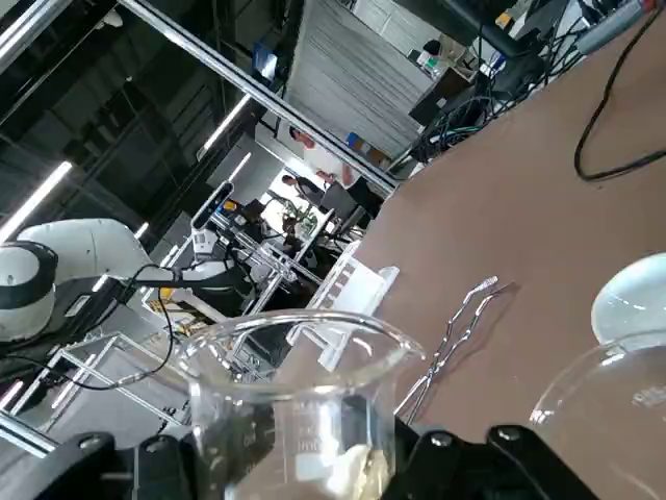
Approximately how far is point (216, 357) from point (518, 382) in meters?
0.250

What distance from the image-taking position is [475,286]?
1.458 feet

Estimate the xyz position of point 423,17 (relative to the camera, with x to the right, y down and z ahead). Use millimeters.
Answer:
(253, -671, 1144)

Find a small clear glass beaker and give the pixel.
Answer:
[297, 365]

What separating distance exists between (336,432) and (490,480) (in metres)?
0.040

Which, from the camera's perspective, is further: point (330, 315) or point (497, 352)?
point (497, 352)

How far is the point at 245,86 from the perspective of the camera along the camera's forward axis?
4.083ft

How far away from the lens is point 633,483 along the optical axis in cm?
18.8

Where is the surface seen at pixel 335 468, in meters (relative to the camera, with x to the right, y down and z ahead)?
(0.000, 0.059, 0.110)

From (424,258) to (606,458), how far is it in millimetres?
485

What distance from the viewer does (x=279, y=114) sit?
4.155 ft

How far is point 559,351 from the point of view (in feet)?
0.950

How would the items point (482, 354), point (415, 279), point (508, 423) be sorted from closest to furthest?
point (508, 423)
point (482, 354)
point (415, 279)

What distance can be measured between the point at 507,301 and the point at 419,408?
0.137 m

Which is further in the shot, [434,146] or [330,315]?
[434,146]

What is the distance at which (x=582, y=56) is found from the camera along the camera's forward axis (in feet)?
2.038

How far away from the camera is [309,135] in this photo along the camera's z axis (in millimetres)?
1283

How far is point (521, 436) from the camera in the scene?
0.352 ft
